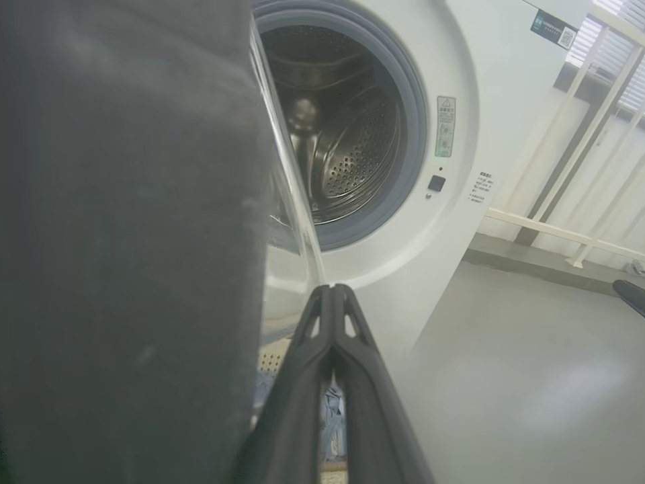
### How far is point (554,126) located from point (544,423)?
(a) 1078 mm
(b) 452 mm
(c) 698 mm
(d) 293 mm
a

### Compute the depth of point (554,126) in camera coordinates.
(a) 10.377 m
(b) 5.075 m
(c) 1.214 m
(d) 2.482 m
c

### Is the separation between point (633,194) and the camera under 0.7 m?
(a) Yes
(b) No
b

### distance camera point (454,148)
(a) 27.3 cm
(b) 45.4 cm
b

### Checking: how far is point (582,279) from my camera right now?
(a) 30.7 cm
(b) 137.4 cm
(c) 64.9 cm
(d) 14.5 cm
b

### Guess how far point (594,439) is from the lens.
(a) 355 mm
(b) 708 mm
b

